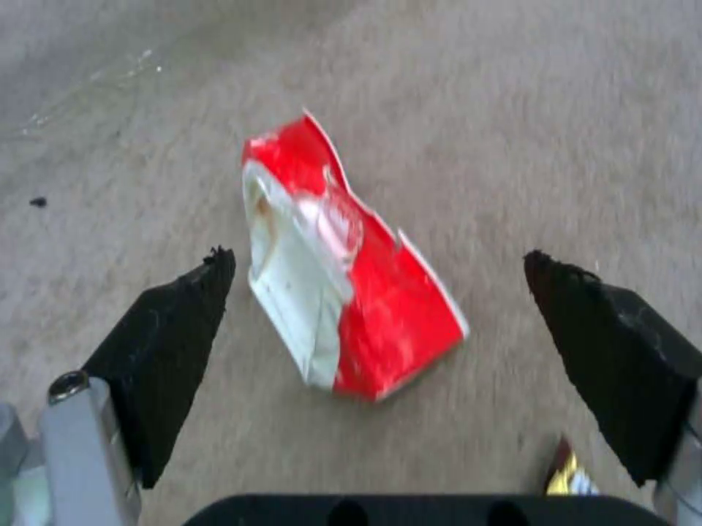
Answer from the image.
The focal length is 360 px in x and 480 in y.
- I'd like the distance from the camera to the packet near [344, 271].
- The packet near [344, 271] has a depth from the camera of 7.2 inches.
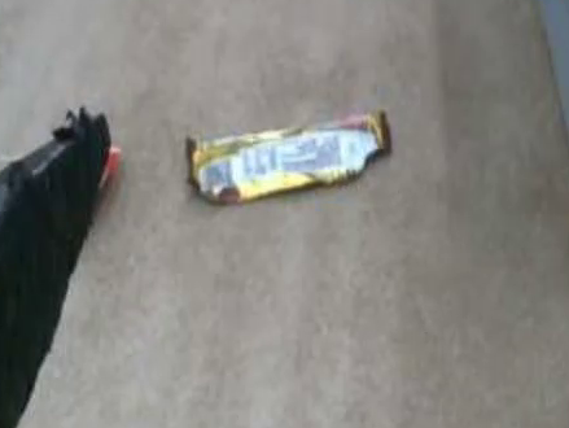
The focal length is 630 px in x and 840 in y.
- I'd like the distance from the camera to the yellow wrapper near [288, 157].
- The yellow wrapper near [288, 157] has a depth from the camera of 24.7 inches.
